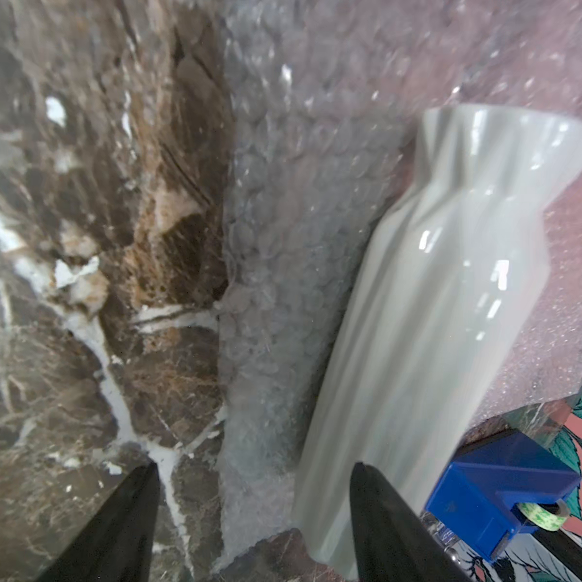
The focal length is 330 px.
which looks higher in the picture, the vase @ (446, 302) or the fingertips the vase @ (446, 302)
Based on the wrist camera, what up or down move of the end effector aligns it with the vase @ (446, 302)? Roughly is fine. up 4cm
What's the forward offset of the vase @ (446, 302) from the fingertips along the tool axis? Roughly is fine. around 3cm
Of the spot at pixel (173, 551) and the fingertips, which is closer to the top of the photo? the fingertips
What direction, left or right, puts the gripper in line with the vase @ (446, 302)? right
